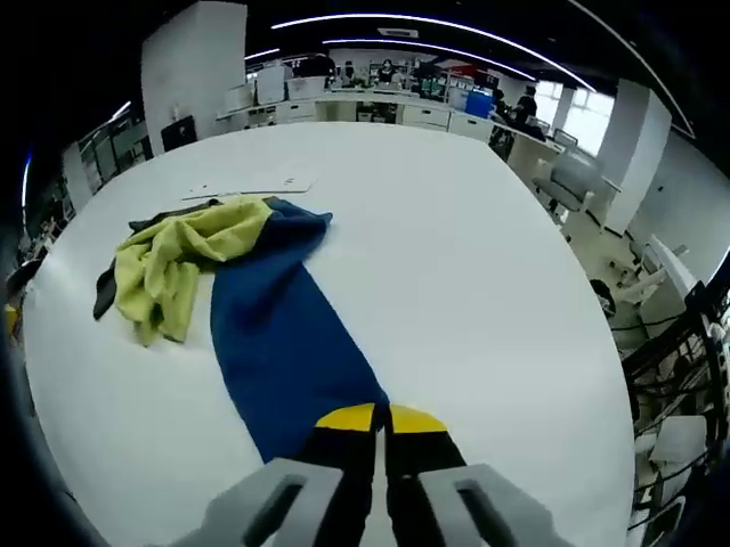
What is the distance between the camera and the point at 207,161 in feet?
1.581

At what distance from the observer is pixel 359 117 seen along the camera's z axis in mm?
3551

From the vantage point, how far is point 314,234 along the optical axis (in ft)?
0.820

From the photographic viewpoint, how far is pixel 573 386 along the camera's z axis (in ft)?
0.527

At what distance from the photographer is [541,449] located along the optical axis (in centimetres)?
12.7

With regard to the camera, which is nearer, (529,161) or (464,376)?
(464,376)

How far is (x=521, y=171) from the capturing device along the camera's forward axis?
232.1 cm

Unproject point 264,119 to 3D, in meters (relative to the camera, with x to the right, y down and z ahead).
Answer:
(-1.423, -2.230, 2.221)

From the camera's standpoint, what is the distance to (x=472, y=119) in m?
1.535

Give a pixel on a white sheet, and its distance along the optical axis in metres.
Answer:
(245,186), 0.350 metres

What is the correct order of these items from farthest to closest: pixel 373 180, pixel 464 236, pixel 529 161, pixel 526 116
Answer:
pixel 526 116, pixel 529 161, pixel 373 180, pixel 464 236

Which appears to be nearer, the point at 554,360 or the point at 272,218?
the point at 554,360

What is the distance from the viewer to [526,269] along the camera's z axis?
0.844 ft

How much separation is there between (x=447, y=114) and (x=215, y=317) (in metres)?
2.184

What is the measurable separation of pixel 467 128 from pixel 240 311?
2.217 meters

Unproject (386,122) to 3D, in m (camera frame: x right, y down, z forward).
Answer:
(0.187, -3.133, 3.588)

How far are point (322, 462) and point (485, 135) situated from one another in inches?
92.14

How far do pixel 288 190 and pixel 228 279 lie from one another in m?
0.199
